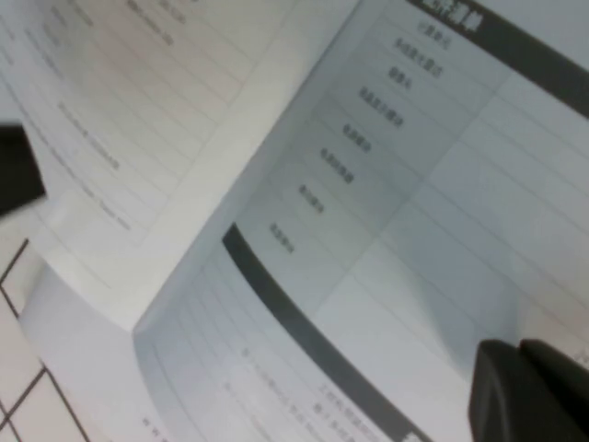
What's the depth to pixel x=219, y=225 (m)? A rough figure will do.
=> Maybe 0.19 m.
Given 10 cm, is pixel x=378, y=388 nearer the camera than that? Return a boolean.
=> false
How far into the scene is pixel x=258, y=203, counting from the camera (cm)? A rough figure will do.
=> Close to 17 cm.
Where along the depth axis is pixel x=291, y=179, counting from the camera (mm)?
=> 167 mm from the camera.
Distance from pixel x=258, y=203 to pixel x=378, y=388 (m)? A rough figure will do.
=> Around 0.07 m, point to point.
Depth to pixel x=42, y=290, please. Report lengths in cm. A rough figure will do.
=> 25 cm or so.
